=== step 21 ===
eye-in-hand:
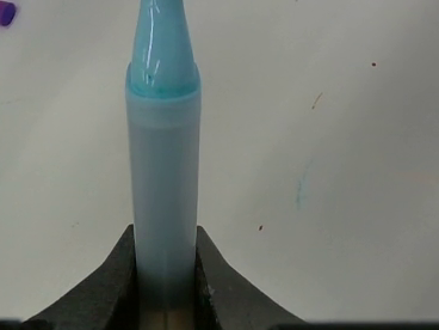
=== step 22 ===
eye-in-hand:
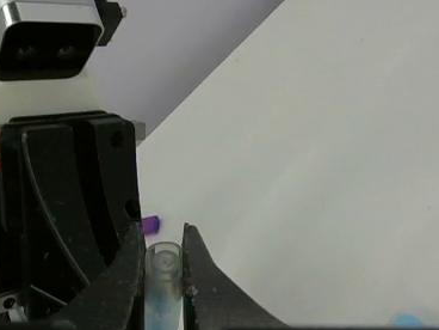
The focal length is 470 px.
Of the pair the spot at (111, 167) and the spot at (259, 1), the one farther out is the spot at (259, 1).
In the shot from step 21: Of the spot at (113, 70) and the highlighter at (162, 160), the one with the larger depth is the spot at (113, 70).
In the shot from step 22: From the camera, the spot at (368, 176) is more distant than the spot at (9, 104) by 0.31 meters.
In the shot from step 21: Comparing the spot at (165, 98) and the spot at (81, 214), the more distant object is the spot at (81, 214).
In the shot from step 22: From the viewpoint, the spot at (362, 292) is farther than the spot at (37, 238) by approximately 0.22 meters.
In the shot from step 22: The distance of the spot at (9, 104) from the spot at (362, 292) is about 0.34 meters.
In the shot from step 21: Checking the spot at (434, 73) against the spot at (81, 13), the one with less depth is the spot at (434, 73).
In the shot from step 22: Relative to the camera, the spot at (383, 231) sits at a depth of 0.46 meters.
